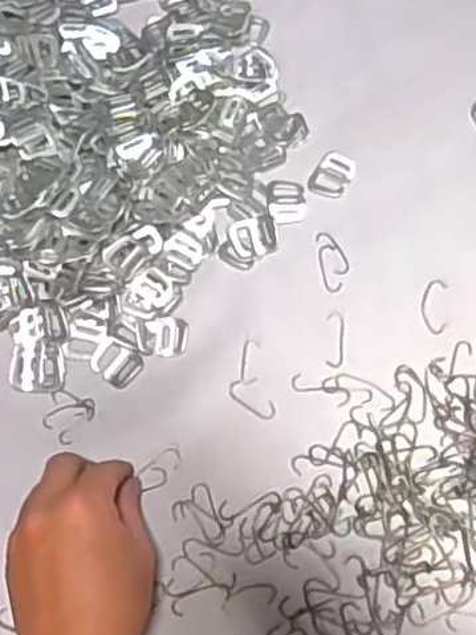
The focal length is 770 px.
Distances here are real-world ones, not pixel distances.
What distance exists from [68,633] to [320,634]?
5.83 inches

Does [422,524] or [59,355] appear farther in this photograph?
[59,355]

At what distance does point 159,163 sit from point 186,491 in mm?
218

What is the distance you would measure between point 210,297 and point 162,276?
0.113 ft

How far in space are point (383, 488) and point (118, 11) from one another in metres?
0.407

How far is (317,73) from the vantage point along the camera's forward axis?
0.567 meters

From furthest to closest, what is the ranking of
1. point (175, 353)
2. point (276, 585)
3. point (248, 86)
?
point (248, 86)
point (175, 353)
point (276, 585)

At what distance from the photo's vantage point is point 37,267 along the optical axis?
505mm

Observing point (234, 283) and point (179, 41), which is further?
point (179, 41)

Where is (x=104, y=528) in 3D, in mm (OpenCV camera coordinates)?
(-66, 104, 388)

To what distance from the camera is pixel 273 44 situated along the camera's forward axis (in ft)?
1.902

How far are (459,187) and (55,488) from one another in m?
0.331

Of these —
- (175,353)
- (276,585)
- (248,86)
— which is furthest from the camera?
(248,86)

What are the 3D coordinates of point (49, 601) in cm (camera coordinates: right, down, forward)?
(-9.0, 13.5, 37.9)

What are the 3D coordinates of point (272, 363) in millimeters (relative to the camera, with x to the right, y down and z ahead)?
(22, 30, 496)

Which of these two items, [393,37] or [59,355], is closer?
[59,355]

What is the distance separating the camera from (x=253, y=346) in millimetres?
501

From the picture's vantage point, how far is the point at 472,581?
1.456 feet

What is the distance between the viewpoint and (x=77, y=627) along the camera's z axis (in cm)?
36.9

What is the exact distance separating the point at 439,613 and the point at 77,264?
30.4cm

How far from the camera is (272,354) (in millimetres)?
499

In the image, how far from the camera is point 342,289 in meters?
0.511

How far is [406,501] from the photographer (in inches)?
18.17
